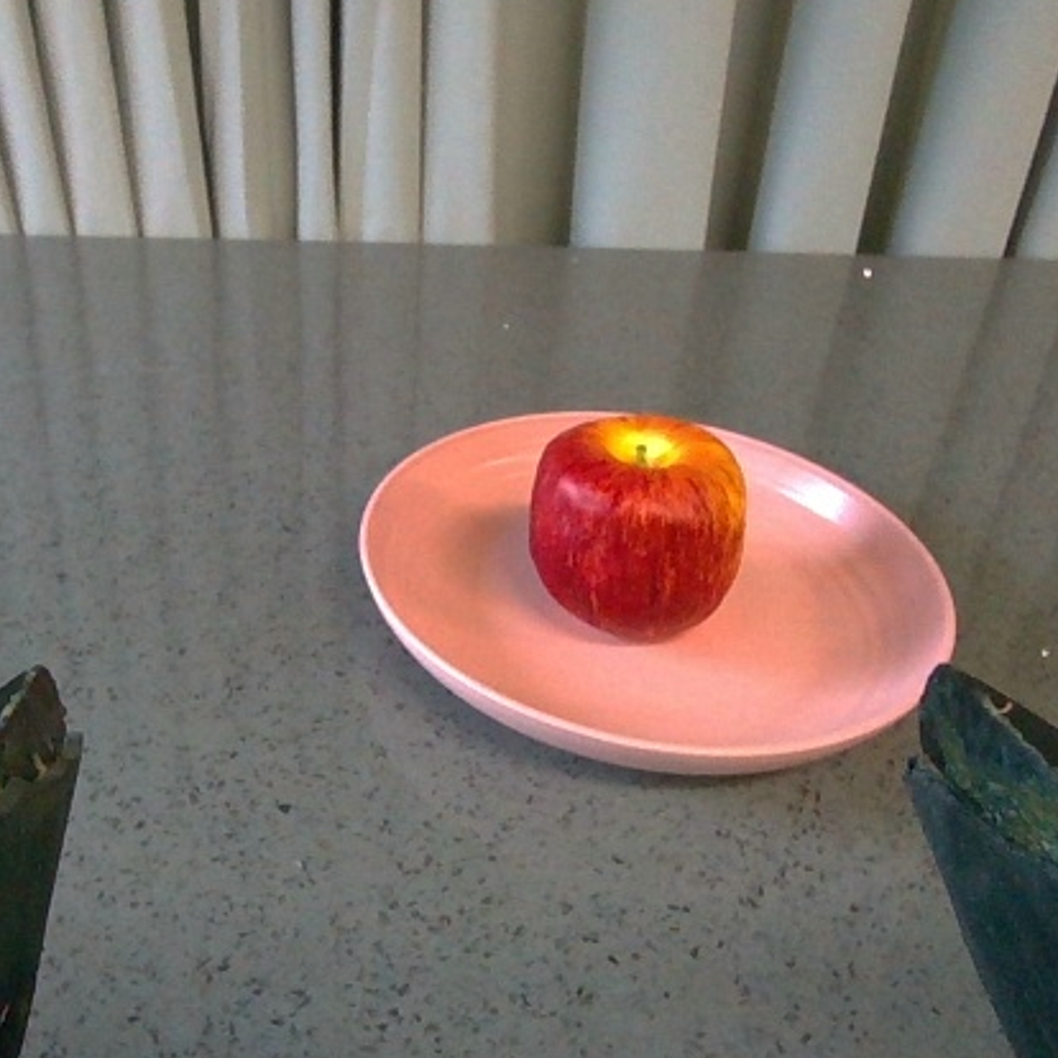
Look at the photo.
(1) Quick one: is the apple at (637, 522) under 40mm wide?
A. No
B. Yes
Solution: A.
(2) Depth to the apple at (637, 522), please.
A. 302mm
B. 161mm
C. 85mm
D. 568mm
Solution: A.
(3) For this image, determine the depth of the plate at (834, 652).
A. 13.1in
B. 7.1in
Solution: A.
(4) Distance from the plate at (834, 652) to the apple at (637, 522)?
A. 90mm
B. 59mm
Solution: A.
